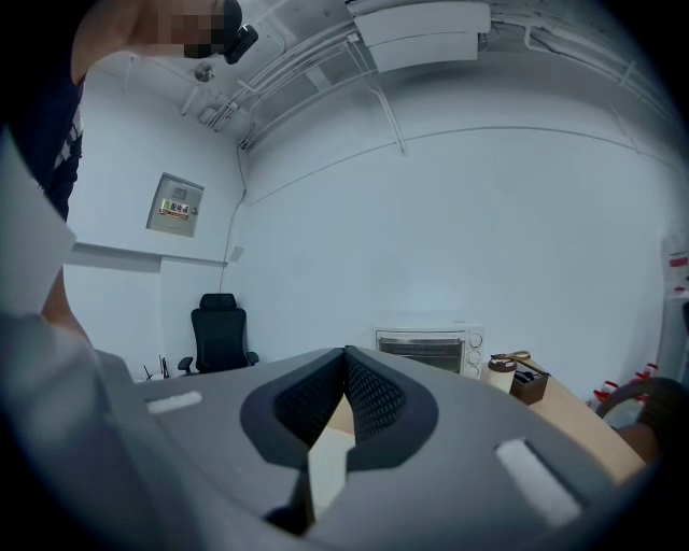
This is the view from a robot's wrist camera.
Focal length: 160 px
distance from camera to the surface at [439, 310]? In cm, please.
78 centimeters
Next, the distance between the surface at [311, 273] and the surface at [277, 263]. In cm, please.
40 centimeters
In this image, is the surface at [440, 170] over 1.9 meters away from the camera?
No
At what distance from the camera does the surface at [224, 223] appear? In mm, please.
1567 millimeters
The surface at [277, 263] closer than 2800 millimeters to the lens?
Yes
